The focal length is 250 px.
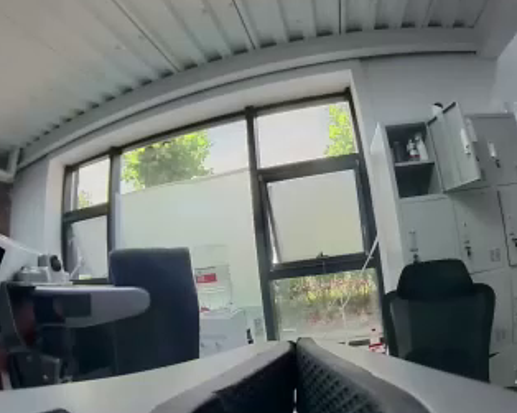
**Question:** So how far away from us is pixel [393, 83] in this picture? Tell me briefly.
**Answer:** About 1.76 m from the camera.

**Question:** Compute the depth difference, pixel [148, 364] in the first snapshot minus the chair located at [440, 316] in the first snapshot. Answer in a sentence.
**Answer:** My estimate is -0.71 m.

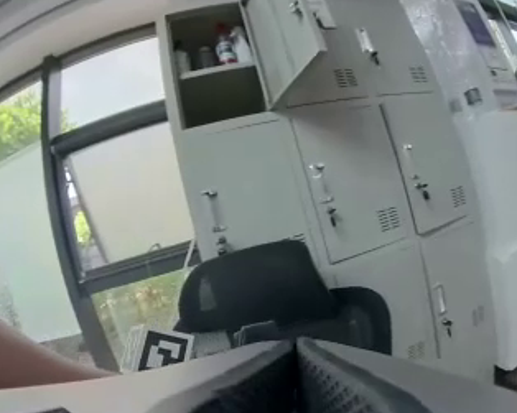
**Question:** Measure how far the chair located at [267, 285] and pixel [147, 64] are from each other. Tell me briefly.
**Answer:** roughly 1.67 m

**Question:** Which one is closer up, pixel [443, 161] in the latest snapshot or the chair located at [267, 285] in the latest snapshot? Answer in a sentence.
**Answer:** The closer one is the chair located at [267, 285] in the latest snapshot.

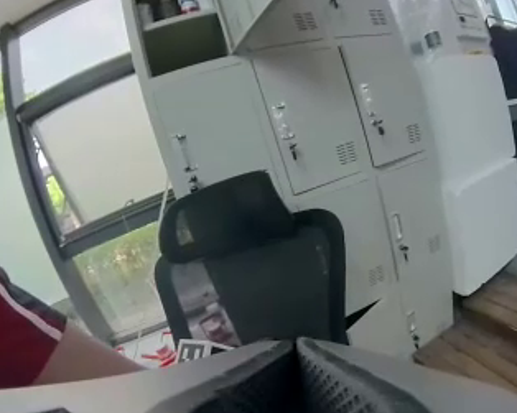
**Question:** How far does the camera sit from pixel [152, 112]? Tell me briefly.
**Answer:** About 0.67 m.

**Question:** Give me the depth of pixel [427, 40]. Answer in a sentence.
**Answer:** The depth is 0.79 m.

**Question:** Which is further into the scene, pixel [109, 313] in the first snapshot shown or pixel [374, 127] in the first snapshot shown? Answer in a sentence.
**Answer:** I'd go with pixel [374, 127] in the first snapshot shown.

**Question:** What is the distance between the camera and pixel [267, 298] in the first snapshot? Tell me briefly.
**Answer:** Looks like 2.00 m.

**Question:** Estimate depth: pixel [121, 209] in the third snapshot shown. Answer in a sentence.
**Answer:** I'd say 1.34 m.

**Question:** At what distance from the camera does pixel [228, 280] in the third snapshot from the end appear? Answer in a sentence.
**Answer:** It's 1.68 m away.

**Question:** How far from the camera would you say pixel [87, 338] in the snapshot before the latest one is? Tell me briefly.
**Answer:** Approximately 1.24 m.

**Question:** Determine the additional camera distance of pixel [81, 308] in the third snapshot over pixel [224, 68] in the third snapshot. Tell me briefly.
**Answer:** by 0.66 m

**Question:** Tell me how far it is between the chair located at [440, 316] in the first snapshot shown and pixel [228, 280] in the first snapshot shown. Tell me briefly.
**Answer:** Roughly 1.30 m.

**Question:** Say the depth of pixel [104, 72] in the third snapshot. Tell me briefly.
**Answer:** Around 1.26 m.

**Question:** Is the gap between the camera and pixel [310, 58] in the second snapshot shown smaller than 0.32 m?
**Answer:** no

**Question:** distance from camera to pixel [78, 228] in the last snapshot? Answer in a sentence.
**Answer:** It's roughly 1.32 m from the lens.

